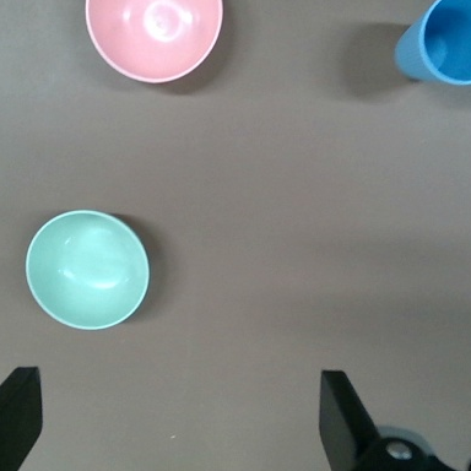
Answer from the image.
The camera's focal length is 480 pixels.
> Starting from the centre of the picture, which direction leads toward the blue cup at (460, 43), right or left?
right
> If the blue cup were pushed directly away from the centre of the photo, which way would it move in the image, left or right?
right
